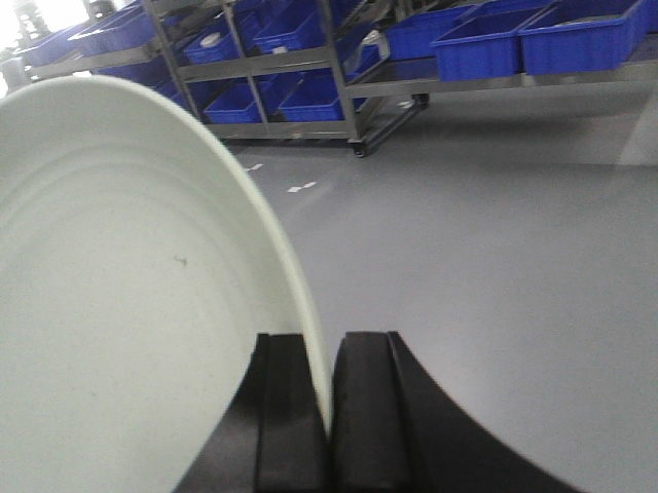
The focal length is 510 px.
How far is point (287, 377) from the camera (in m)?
0.099
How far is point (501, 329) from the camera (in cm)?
146.0
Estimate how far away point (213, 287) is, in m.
0.153
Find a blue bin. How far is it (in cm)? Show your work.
Location: (597, 45)
Edge pixels: (522, 39), (647, 30)
Size in the image = √((647 − 522)² + (39 − 30)²) = 125 px
True size ≈ 43.6 cm
Depth = focal length × true size / size in the image = 510 × 43.6 / 125 = 177.9 cm
